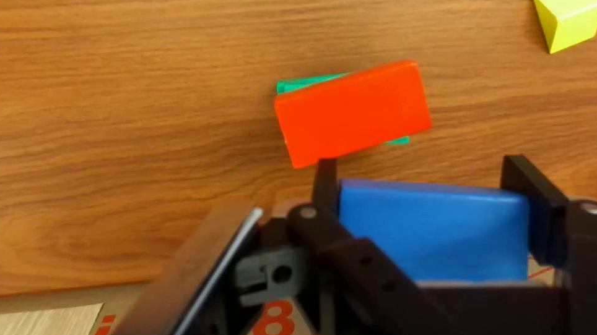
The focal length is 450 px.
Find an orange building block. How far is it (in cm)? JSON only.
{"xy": [354, 113], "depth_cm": 18.3}
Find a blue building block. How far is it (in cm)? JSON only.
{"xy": [438, 233], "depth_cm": 14.1}
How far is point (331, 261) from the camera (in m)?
0.09
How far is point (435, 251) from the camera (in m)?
0.14
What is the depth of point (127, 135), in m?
0.26
